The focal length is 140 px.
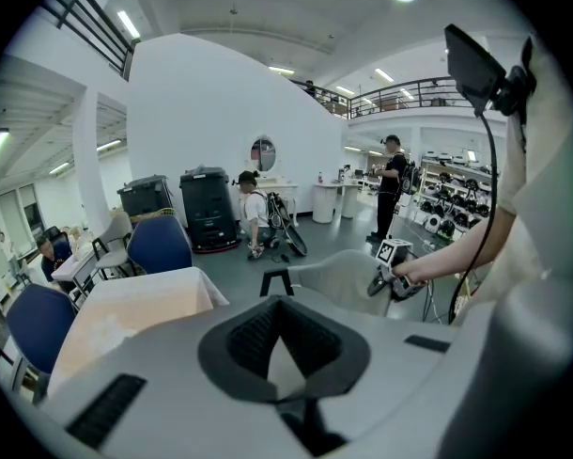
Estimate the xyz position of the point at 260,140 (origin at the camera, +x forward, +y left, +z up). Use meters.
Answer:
(2.088, 0.414, 1.471)

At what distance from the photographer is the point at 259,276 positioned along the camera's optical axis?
141.6 centimetres

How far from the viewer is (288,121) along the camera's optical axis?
6.974ft

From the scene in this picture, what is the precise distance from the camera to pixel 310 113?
2197mm

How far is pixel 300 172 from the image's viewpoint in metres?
2.571

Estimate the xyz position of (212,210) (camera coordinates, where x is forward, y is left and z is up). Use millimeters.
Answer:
(1576, 888, 232)

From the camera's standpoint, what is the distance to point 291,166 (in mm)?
2460

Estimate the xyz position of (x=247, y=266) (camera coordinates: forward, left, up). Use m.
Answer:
(1.549, 0.440, -0.424)

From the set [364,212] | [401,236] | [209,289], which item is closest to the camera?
[209,289]

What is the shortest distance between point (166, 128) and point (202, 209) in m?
1.485

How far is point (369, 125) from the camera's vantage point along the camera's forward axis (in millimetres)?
3378

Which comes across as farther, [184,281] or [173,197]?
[173,197]

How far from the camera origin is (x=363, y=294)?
42.0 centimetres

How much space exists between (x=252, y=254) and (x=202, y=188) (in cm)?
97.2

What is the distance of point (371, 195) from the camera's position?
5152 millimetres

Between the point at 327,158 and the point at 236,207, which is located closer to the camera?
the point at 236,207

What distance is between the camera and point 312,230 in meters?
2.426

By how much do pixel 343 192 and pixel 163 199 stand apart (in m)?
3.300

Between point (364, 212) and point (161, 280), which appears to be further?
point (364, 212)

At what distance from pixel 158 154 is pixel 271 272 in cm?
242.6

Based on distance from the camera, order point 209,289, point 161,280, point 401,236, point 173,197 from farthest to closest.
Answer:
point 401,236 → point 173,197 → point 209,289 → point 161,280

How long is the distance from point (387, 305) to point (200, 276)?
27.74 inches

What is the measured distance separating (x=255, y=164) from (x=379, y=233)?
2.339 metres
